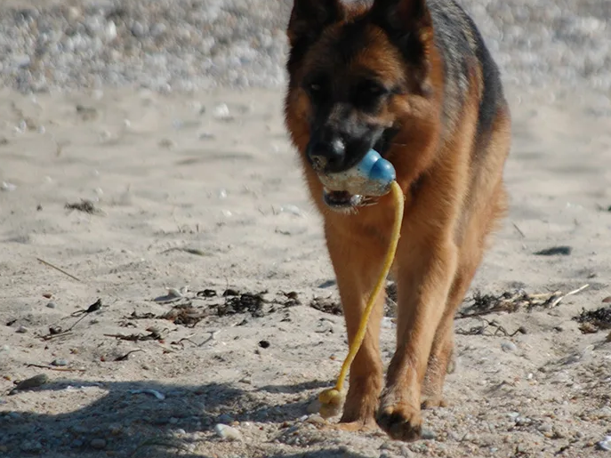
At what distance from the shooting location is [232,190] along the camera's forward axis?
55.1ft

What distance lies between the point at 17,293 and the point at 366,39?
3.40 m

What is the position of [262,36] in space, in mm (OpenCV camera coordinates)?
(-475, -2138, 25163)

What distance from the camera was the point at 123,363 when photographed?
10.9 meters

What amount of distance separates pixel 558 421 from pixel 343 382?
121cm

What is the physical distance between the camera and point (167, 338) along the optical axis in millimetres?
11678

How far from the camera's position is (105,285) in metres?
12.9

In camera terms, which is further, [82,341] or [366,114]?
[82,341]

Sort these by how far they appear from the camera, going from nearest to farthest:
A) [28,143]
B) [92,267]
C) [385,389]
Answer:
[385,389]
[92,267]
[28,143]

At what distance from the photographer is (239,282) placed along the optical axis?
43.9 feet

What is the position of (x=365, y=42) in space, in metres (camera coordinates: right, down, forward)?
(0.26, -0.81, 9.79)

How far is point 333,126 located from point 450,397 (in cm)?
202

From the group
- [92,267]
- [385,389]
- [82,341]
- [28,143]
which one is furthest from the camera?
[28,143]

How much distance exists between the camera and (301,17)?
10177mm

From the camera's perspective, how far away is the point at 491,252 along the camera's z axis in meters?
14.9

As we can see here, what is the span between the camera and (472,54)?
39.0ft

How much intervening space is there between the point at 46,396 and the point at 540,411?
2.23 m

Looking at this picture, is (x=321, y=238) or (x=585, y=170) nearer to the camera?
(x=321, y=238)

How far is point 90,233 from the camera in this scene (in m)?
14.6

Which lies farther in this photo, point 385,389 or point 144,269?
point 144,269

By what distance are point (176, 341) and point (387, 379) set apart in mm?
2175

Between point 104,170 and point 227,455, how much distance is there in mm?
8162

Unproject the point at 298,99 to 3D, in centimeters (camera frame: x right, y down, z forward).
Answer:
(-3, -58, 1002)
